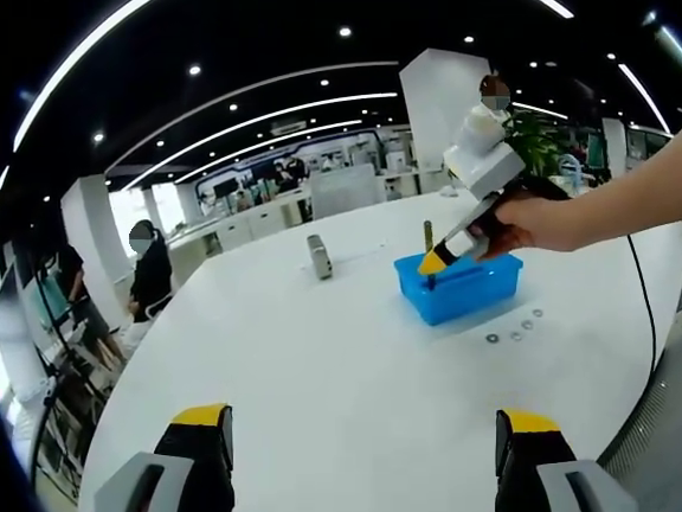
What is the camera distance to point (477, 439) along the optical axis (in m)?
0.14

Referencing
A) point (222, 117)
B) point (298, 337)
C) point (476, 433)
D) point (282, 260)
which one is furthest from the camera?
point (222, 117)

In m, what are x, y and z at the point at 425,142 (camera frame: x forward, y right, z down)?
(3.245, 1.180, -1.689)

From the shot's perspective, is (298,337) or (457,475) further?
(298,337)

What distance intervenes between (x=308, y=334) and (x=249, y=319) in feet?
0.51

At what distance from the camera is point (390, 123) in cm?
498.1

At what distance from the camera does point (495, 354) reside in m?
0.22

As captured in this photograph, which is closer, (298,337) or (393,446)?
(393,446)

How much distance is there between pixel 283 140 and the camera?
16.161ft

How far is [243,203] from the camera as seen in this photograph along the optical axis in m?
5.02

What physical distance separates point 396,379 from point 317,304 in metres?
0.22

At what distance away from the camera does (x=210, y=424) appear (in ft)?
0.23

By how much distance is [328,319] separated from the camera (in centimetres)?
37.7

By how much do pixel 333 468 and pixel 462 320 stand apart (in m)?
0.24

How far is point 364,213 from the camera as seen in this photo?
0.99 meters

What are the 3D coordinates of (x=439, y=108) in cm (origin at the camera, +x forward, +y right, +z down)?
(274.1, 124.1, -202.6)

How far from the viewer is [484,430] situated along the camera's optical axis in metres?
0.15

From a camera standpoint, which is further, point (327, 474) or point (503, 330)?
point (503, 330)

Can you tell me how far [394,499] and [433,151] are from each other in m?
3.69

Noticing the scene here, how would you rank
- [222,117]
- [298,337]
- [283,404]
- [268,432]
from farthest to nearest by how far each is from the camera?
[222,117], [298,337], [283,404], [268,432]

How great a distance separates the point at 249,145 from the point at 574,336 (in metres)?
5.89

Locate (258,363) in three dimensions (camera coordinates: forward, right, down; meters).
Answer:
(0.315, -0.119, 0.146)

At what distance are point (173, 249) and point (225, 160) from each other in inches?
122.04
